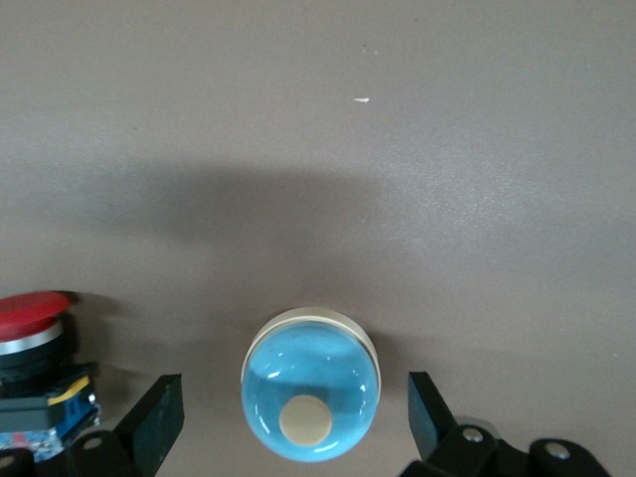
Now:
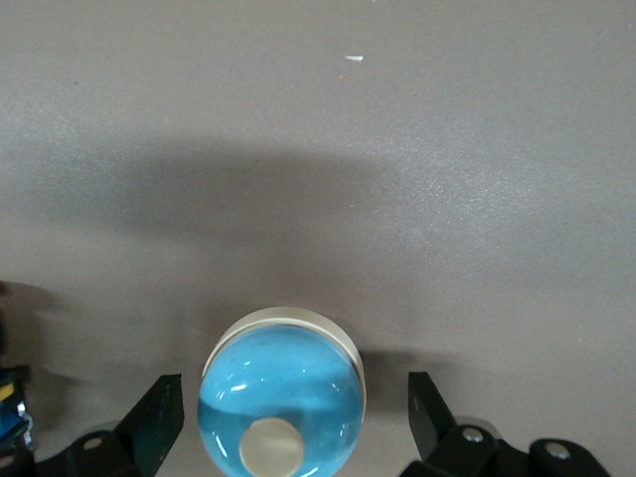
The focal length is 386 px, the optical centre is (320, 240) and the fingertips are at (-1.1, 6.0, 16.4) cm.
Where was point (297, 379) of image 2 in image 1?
[322, 365]
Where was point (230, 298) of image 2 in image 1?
[264, 301]
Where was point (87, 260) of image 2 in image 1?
[143, 272]
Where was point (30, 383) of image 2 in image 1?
[99, 376]
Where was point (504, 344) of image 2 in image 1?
[497, 334]
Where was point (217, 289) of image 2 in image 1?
[252, 294]
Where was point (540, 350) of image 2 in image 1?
[528, 338]
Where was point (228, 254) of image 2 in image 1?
[260, 264]
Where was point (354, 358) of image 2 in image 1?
[369, 348]
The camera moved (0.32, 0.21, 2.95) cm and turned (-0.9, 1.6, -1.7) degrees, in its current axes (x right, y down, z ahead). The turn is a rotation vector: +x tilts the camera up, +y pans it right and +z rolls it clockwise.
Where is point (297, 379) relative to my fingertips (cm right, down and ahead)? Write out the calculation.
Match in image 1: (322, 365)
Lens distortion: small
Without the rotation = (322, 365) rotated by (0.9, -1.6, 1.7) degrees = (308, 358)
Shift in y = 358 − 379 = -21 px
Pixels from centre = 358 − 240 = 118 px
Depth = (focal length × move down − pixels from centre × move ahead) / shift = (386 × 0.21 − 118 × 2.95) / (-21) = (81.06 − 348.1) / (-21) = -267.04 / (-21) = 12.7 cm
Right of the camera = (x − centre x) × depth / focal length = (297 − 320) × 12.7 / 386 = -0.8 cm
Down from the camera = (y − centre y) × depth / focal length = (379 − 240) × 12.7 / 386 = 4.6 cm
From the fingertips = (right, down, depth) − fingertips = (-0.8, 4.6, 12.7) − (-1.1, 6.0, 16.4) = (0.3, -1.4, -3.7) cm
Is that point where the fingertips would close? maybe
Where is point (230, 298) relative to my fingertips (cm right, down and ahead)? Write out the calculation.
Match in image 1: (264, 301)
Lens distortion: small, but there's too little parallax to triangulate reliably
Estimated depth ≈ 15.2 cm
Right of the camera = (x − centre x) × depth / focal length = (230 − 320) × 15.2 / 386 = -3.5 cm
Down from the camera = (y − centre y) × depth / focal length = (298 − 240) × 15.2 / 386 = 2.3 cm
From the fingertips = (right, down, depth) − fingertips = (-3.5, 2.3, 15.2) − (-1.1, 6.0, 16.4) = (-2.4, -3.7, -1.2) cm
Is that point where the fingertips would close? no
